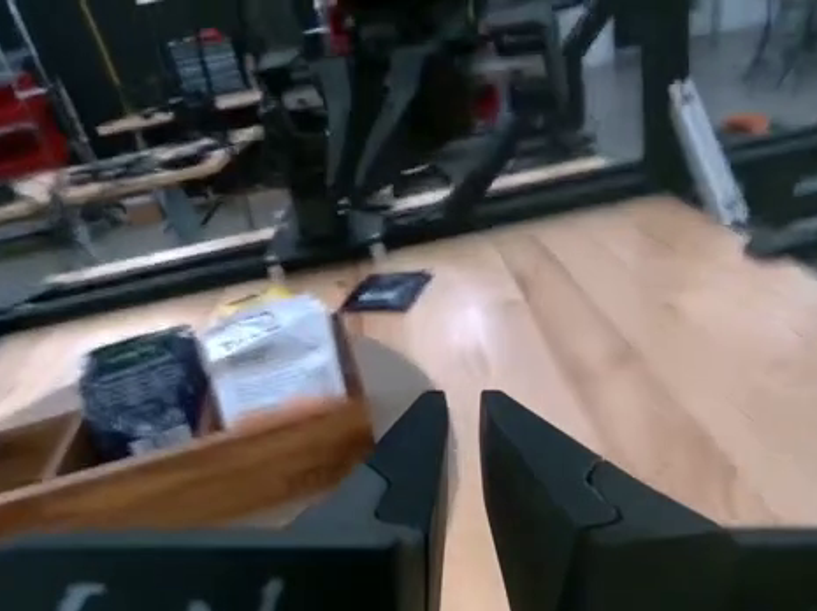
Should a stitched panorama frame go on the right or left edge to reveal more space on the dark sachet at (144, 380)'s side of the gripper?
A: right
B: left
B
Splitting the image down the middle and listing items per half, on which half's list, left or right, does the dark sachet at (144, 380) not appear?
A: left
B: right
B
